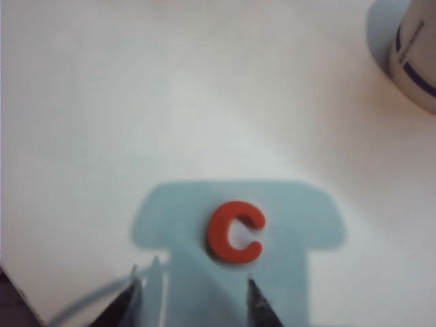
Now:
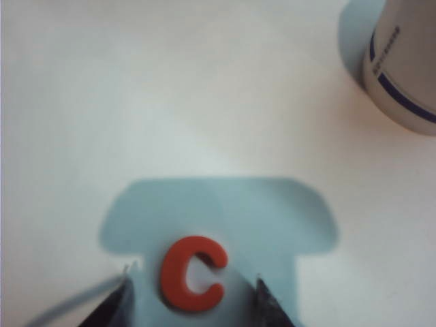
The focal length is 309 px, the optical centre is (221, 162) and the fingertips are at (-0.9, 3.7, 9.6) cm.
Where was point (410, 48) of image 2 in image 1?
[433, 39]
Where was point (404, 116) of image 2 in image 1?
[426, 101]
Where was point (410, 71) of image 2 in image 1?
[433, 60]
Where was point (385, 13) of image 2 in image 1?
[412, 7]
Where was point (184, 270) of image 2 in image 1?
[227, 230]
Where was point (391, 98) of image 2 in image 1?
[415, 84]
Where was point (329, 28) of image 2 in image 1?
[358, 22]
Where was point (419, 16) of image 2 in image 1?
out of view
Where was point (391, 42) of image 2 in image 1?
[416, 34]
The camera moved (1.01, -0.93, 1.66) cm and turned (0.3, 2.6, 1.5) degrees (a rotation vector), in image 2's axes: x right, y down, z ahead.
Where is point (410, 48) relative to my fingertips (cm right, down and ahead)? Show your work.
In image 1: (433, 39)
Lens distortion: small, but the parallax is too slight for a reliable depth
Depth by eye ≈ 8.9 cm
Right of the camera = (x − centre x) × depth ÷ focal length = (410 − 221) × 8.9 ÷ 309 = 5.4 cm
Down from the camera = (y − centre y) × depth ÷ focal length = (48 − 162) × 8.9 ÷ 309 = -3.3 cm
From the fingertips = (right, down, depth) − fingertips = (5.4, -3.3, 8.9) − (-0.9, 3.7, 9.6) = (6.3, -7.0, -0.7) cm
If I closed now, would that point be between the fingertips? no
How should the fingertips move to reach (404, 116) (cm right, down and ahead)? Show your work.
In image 1: (426, 101)
Lens distortion: small
Corrected for the turn = (426, 101) rotated by (-0.3, -2.6, -1.5) degrees = (405, 99)
Parallax in y = 99 − 116 = -17 px
Pixels from centre = 99 − 162 = -63 px
Depth = (focal length × move down − pixels from centre × move ahead) ÷ parallax = (309 × (-0.93) − (-63) × 1.66) ÷ (-17) = (-287.37 − (-104.58)) ÷ (-17) = -182.79 ÷ (-17) = 10.8 cm
Right of the camera = (x − centre x) × depth ÷ focal length = (404 − 221) × 10.8 ÷ 309 = 6.4 cm
Down from the camera = (y − centre y) × depth ÷ focal length = (116 − 162) × 10.8 ÷ 309 = -1.6 cm
From the fingertips = (right, down, depth) − fingertips = (6.4, -1.6, 10.8) − (-0.9, 3.7, 9.6) = (7.3, -5.3, 1.2) cm
If I closed now, would that point be between the fingertips? no
